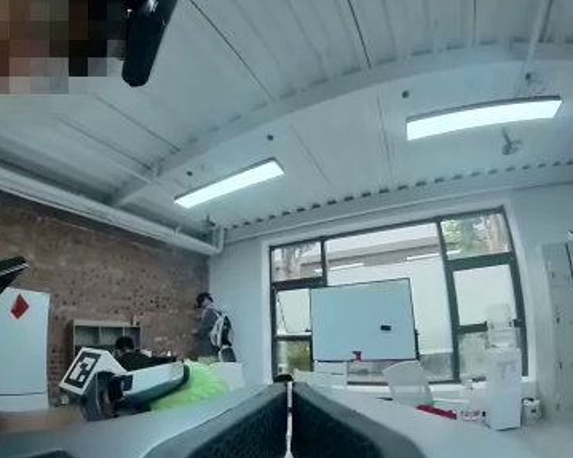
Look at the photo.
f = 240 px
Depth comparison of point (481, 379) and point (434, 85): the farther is point (481, 379).
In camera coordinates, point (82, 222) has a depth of two hundred thirty-nine centimetres.
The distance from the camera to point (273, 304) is three hundred sixty-nine centimetres.
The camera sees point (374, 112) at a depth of one hundred eighty-six centimetres.
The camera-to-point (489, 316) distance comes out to one hundred ninety-two centimetres.
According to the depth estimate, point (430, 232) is three hundred one centimetres from the camera.
